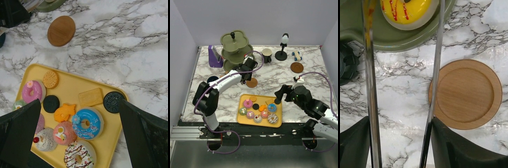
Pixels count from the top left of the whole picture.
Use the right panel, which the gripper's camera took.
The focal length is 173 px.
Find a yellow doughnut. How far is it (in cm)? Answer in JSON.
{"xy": [406, 4], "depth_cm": 18.6}
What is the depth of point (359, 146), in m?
0.11
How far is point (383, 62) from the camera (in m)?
0.24
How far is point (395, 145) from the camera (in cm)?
25.6
